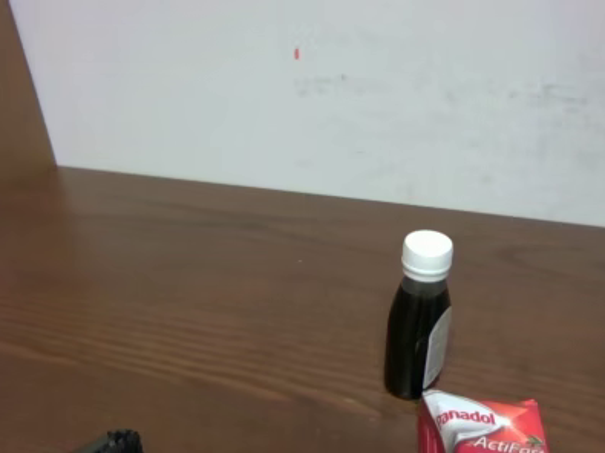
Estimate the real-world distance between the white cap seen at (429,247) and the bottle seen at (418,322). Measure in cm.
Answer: 4.9 cm.
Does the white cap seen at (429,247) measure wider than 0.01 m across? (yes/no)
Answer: Yes.
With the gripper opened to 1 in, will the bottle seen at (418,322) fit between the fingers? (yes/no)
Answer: No.
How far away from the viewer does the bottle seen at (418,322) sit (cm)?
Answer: 31.1 cm.
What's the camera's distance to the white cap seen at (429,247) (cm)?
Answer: 29.4 cm.
